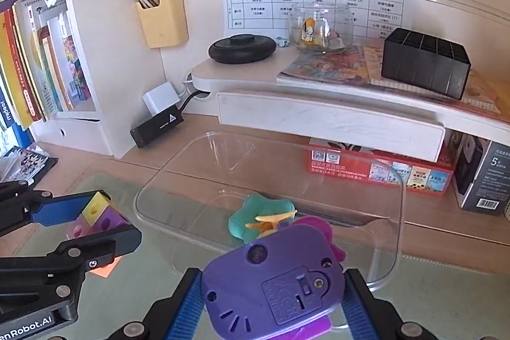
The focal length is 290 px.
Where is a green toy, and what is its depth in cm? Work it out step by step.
Location: (256, 206)
Edges: (230, 233), (276, 199)
Size in pixels = sqrt((276 - 230)^2 + (233 - 199)^2) = 57 px
Physical size ≈ 6.6 cm
Depth = focal length * physical size / size in pixels = 290 * 6.6 / 57 = 33.6 cm
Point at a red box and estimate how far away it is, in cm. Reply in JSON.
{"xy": [422, 176], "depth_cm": 35.9}
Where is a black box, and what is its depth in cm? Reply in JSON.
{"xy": [414, 58], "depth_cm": 22.7}
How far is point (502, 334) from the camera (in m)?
0.21
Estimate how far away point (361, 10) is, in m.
0.33
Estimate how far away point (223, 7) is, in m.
0.39
